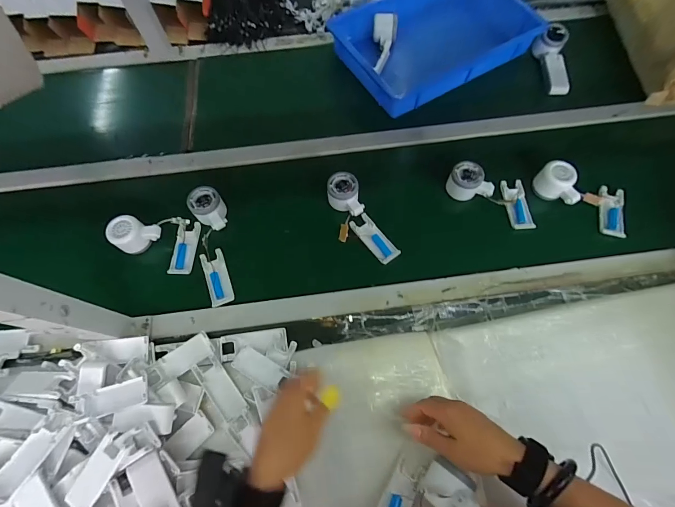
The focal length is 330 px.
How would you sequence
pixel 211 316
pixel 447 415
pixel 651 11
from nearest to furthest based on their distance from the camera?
pixel 447 415 < pixel 211 316 < pixel 651 11

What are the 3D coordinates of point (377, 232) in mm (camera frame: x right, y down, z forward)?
(75, -40, 617)

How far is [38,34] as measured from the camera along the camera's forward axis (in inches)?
32.67

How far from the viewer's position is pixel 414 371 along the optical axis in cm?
51.6

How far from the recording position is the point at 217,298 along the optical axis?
571 millimetres

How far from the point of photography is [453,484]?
1.366 ft

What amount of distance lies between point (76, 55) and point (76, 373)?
0.818 metres

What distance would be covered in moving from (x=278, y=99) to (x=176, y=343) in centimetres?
60.7

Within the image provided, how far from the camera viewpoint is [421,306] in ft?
1.850

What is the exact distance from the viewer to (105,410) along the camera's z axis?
46.6 cm

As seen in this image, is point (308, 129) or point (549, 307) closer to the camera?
point (549, 307)

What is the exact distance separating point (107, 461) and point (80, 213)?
811mm

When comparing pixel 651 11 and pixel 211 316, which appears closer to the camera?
pixel 211 316

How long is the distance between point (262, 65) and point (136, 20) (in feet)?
0.951

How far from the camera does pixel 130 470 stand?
1.417 feet

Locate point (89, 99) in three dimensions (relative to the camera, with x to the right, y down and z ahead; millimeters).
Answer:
(-741, -460, 979)

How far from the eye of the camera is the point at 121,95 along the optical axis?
3.151 feet

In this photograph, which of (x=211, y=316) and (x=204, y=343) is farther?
(x=211, y=316)

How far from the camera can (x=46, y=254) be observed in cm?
94.6

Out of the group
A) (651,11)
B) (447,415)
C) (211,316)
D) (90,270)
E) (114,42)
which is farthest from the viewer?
(90,270)

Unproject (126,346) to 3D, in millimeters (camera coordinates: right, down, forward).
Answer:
(-337, 149, 524)

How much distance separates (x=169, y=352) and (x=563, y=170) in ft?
2.455

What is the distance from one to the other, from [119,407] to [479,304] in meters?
0.576
